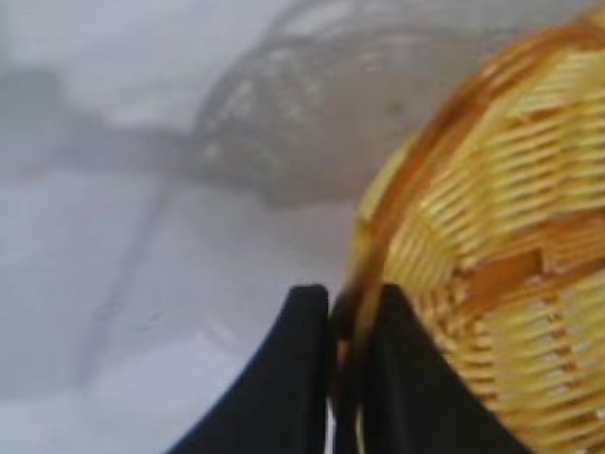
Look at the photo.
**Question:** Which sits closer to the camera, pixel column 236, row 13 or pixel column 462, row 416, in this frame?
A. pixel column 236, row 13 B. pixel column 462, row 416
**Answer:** B.

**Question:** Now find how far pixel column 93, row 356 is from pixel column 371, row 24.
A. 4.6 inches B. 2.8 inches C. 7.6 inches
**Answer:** A.

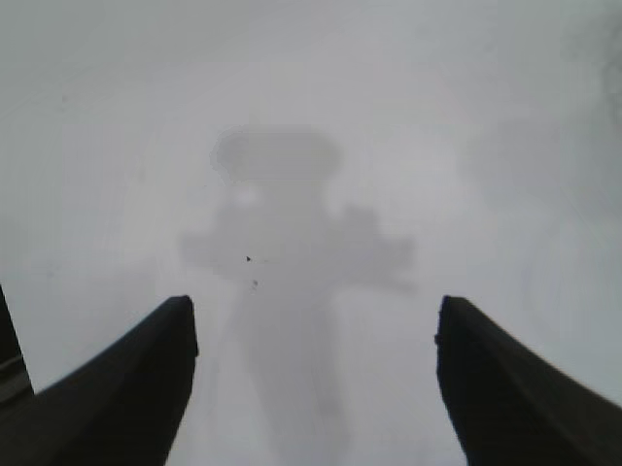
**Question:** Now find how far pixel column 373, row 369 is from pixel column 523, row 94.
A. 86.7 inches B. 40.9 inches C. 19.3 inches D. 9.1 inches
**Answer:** D.

